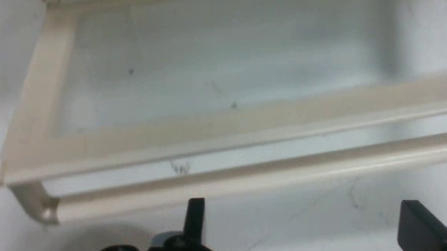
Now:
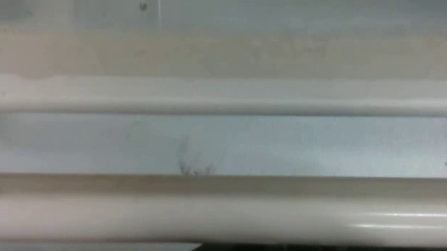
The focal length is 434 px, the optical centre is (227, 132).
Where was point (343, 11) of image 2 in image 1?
[253, 50]
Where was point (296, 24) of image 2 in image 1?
[225, 64]
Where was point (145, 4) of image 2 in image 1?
[130, 68]
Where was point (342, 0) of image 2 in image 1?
[251, 43]
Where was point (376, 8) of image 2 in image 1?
[273, 44]
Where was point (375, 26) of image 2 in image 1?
[273, 56]
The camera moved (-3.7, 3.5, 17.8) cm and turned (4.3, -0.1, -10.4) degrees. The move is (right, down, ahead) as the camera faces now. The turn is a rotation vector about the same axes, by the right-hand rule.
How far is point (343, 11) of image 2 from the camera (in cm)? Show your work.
Match in image 1: (253, 50)
Lens distortion: small
Corrected for the turn = (253, 50) rotated by (-4.3, 0.1, 10.4) degrees = (265, 89)
Disparity in x = 265 − 343 = -78 px
Pixels from centre = 265 − 227 = 38 px
Depth = (focal length × move right − pixels from centre × move ahead) / disparity = (434 × (-3.7) − 38 × 17.8) / (-78) = (-1605.8 − 676.4) / (-78) = -2282.2 / (-78) = 29.3 cm
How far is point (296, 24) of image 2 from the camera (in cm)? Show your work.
Match in image 1: (225, 64)
Lens distortion: small
Corrected for the turn = (225, 64) rotated by (-4.3, 0.1, 10.4) degrees = (235, 98)
Disparity in y = 98 − 24 = 74 px
Pixels from centre = 98 − 132 = -34 px
Depth = (focal length × move down − pixels from centre × move ahead) / disparity = (434 × 3.5 − (-34) × 17.8) / 74 = (1519 − (-605.2)) / 74 = 2124.2 / 74 = 28.7 cm
